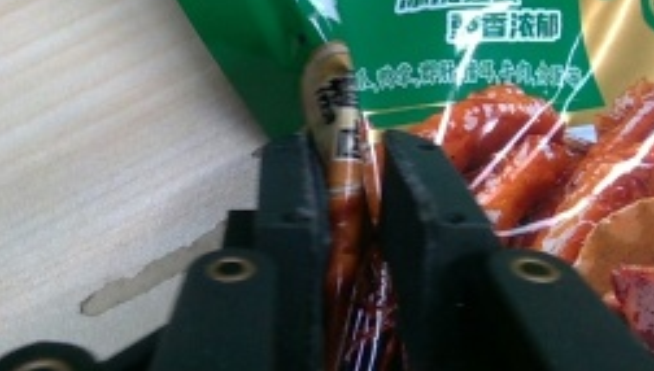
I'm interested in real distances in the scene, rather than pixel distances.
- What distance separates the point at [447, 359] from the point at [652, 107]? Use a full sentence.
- In the real scene, the point at [447, 359] and the point at [652, 107] are separated by 2.8 in, point to point.
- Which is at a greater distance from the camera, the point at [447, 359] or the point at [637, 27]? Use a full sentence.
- Of the two, the point at [447, 359] and the point at [637, 27], the farther is the point at [637, 27].
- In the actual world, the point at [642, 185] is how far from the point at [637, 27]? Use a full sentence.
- The segment joining the point at [642, 185] and the point at [637, 27] has a length of 1.5 in.
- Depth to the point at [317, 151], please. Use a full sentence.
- The estimated depth of the point at [317, 151] from the camera is 3.7 in.
